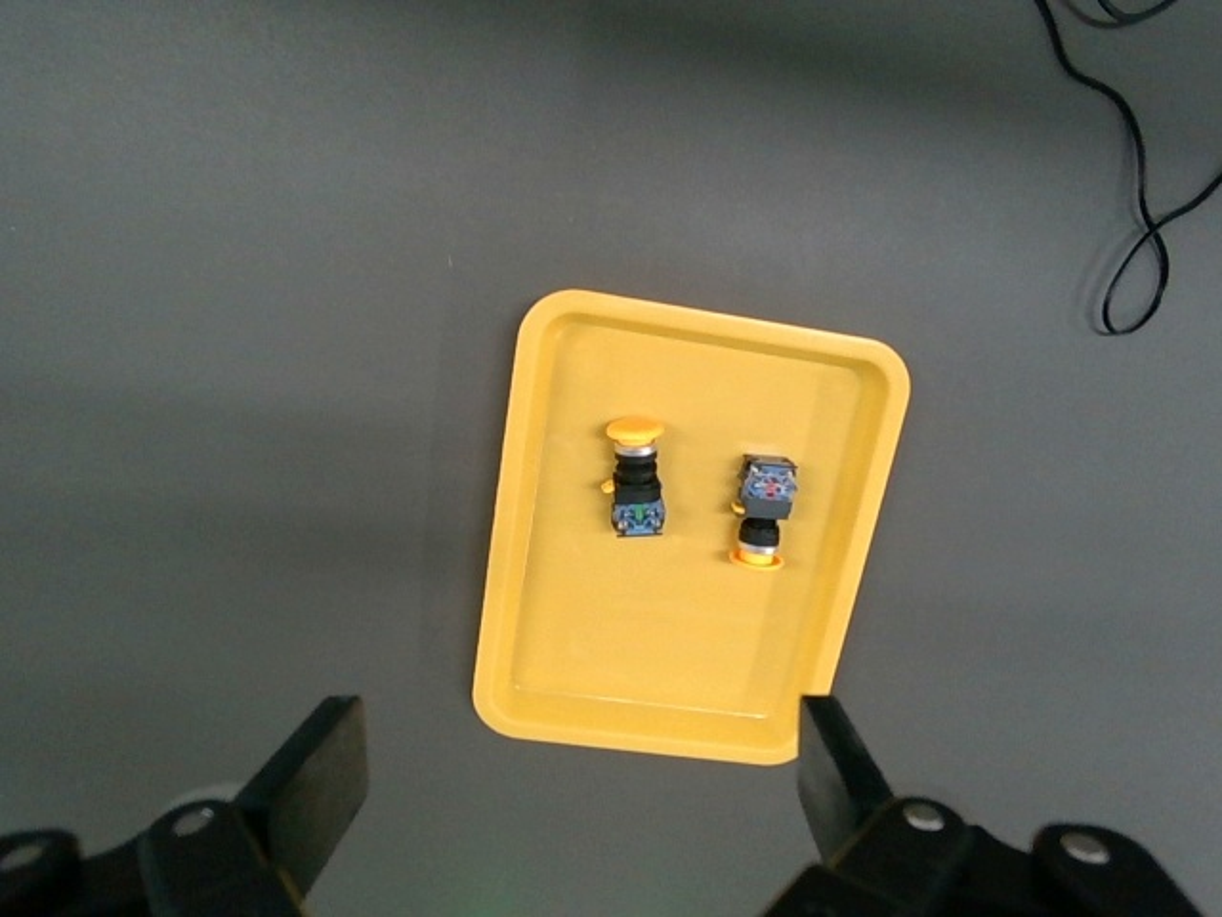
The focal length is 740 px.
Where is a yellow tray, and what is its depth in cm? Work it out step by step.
Position in the image: (634, 644)
Endpoints: (496, 505), (862, 565)
Apparent size = sqrt((862 - 496)^2 + (565 - 505)^2) = 371 px
Physical size ≈ 26.4 cm
Depth = focal length * physical size / apparent size = 740 * 26.4 / 371 = 52.7 cm
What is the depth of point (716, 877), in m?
0.63
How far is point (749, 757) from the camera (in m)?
0.57
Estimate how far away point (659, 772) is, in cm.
60.3
